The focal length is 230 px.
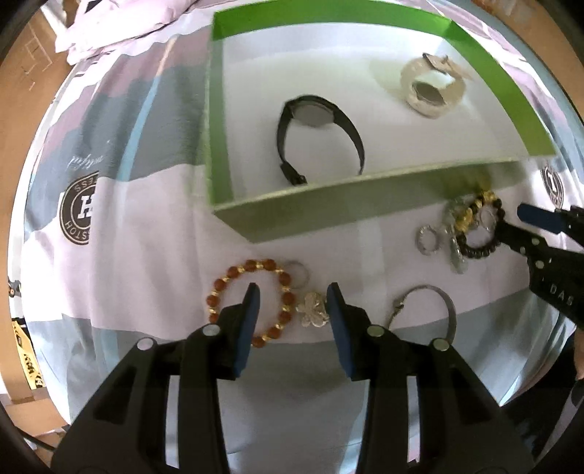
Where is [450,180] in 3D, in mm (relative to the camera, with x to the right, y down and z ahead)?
(83, -27, 94)

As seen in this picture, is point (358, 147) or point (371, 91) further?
point (371, 91)

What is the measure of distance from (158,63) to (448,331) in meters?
0.425

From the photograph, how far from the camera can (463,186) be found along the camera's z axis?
0.366ft

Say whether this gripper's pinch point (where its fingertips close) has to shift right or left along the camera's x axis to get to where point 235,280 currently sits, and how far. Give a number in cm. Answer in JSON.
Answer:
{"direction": "left", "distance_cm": 3.6}

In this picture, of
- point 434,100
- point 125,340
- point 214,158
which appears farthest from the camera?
point 434,100

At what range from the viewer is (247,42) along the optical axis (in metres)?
0.158

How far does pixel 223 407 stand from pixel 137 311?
0.095 m

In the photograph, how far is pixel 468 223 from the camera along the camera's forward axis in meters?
0.128

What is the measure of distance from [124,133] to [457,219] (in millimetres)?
308

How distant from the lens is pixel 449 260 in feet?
0.439

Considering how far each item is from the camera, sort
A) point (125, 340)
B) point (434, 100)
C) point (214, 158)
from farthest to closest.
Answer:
point (434, 100) → point (125, 340) → point (214, 158)

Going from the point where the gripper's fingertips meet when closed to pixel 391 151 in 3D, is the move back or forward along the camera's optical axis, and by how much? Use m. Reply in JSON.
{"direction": "forward", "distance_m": 0.022}

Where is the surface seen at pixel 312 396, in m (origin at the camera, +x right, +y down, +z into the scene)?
(0.014, 0.107, 0.118)

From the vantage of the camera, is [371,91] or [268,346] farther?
[371,91]

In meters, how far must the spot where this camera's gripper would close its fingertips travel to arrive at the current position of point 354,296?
0.040

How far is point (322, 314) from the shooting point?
0.435ft

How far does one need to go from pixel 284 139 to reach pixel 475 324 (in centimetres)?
20.7

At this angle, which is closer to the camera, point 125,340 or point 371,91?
point 125,340

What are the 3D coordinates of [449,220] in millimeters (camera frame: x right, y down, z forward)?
(116, -9, 136)

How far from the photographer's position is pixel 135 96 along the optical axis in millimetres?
179

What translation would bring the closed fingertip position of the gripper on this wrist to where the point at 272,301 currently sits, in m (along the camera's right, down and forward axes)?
(-0.012, 0.008, 0.005)

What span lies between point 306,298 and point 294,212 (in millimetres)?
63

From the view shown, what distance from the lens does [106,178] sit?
0.149 metres

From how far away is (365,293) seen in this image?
0.438 feet

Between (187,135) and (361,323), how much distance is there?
184 mm

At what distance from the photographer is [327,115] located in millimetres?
139
